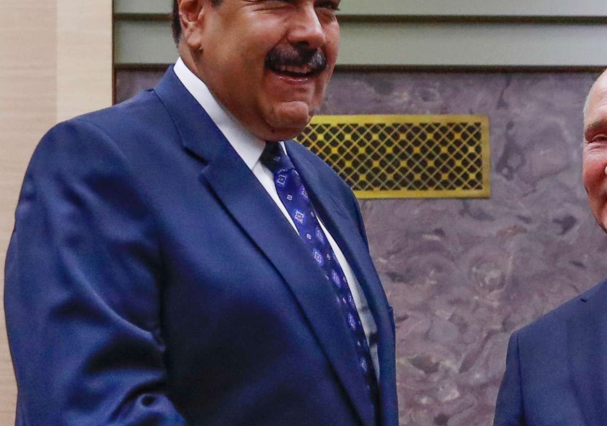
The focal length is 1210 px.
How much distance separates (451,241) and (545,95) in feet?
1.60

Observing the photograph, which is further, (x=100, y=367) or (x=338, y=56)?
(x=338, y=56)

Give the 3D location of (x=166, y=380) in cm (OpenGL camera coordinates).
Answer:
(-19, -23, -173)

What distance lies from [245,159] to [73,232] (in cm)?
34

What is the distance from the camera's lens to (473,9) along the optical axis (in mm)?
3327

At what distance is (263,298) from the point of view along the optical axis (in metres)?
1.76

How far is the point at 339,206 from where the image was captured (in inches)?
84.3

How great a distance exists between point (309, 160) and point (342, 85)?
3.94ft

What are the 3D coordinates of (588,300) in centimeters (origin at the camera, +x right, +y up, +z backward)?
(48, -15, -201)

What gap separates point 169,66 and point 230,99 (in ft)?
4.84

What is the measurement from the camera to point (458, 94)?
11.0 feet

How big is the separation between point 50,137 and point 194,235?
0.85ft

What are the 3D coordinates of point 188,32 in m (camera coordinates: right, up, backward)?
(-0.18, 0.29, -1.99)

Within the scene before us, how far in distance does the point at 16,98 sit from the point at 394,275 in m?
1.14

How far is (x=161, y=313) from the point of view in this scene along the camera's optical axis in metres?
1.75

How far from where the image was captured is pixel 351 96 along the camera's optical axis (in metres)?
3.36

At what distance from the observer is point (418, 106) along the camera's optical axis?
335 cm

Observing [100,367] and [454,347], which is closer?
[100,367]

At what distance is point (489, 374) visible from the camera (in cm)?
325

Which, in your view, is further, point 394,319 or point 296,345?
point 394,319

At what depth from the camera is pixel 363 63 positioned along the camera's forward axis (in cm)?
334
